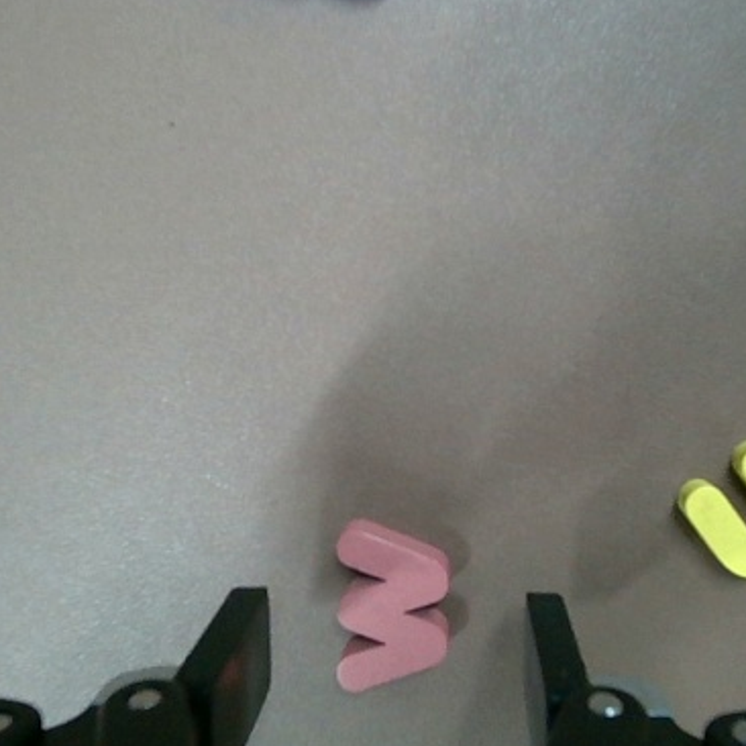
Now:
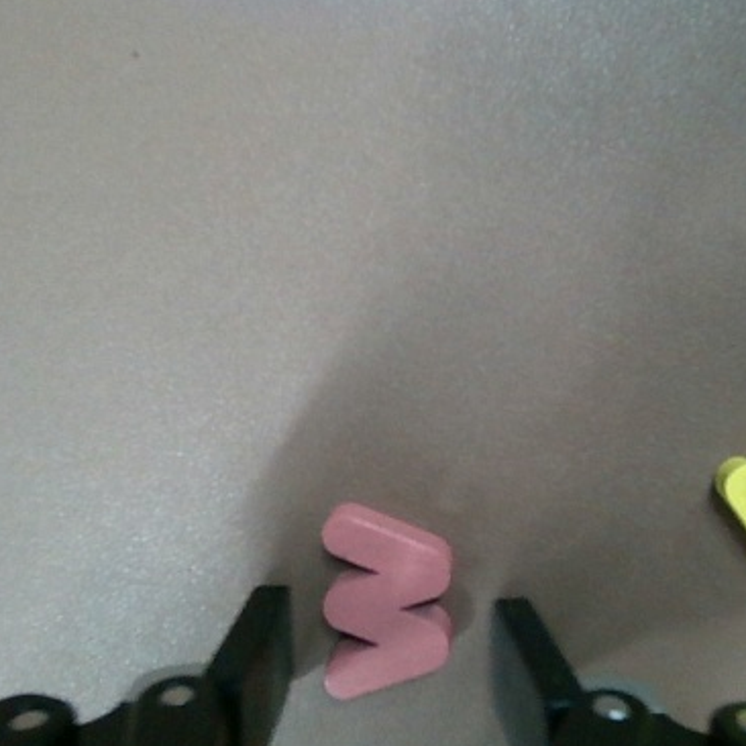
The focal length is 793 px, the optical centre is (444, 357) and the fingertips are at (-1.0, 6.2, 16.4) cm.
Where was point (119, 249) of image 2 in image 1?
[154, 293]
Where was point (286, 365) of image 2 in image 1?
[304, 398]
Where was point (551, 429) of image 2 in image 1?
[536, 454]
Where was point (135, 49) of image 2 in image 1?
[171, 119]
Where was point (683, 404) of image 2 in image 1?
[650, 433]
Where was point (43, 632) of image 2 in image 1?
[52, 633]
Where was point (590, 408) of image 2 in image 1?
[570, 436]
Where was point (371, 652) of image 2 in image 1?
[379, 650]
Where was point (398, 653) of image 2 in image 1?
[402, 650]
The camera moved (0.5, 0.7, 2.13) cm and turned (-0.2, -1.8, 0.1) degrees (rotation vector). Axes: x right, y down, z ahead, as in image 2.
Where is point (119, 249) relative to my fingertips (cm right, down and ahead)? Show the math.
Match in image 1: (154, 293)
Lens distortion: small
Without the rotation = (154, 293) rotated by (0.2, 1.8, -0.1) degrees = (182, 291)
Shift in x = 182 - 119 = 63 px
Pixels from centre = 182 - 444 = -262 px
Depth = (focal length · move right - pixels from centre · move ahead) / shift = (793 · 0.5 - (-262) · 2.13) / 63 = (396.5 - (-558.06)) / 63 = 954.56 / 63 = 15.2 cm
Right of the camera = (x - centre x) · depth / focal length = (119 - 444) · 15.2 / 793 = -6.2 cm
Down from the camera = (y - centre y) · depth / focal length = (249 - 357) · 15.2 / 793 = -2.1 cm
From the fingertips = (right, down, depth) - fingertips = (-6.2, -2.1, 15.2) - (-1.0, 6.2, 16.4) = (-5.2, -8.3, -1.2) cm
If I closed now, would that point be between the fingertips? no
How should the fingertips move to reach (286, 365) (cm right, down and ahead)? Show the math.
Match in image 1: (304, 398)
Lens distortion: small
Without the rotation = (304, 398) rotated by (0.2, 1.8, -0.1) degrees = (330, 395)
Shift in x = 330 - 286 = 44 px
Pixels from centre = 330 - 444 = -114 px
Depth = (focal length · move right - pixels from centre · move ahead) / shift = (793 · 0.5 - (-114) · 2.13) / 44 = (396.5 - (-242.82)) / 44 = 639.32 / 44 = 14.5 cm
Right of the camera = (x - centre x) · depth / focal length = (286 - 444) · 14.5 / 793 = -2.9 cm
Down from the camera = (y - centre y) · depth / focal length = (365 - 357) · 14.5 / 793 = 0.1 cm
From the fingertips = (right, down, depth) - fingertips = (-2.9, 0.1, 14.5) - (-1.0, 6.2, 16.4) = (-1.9, -6.1, -1.9) cm
If I closed now, would that point be between the fingertips? no
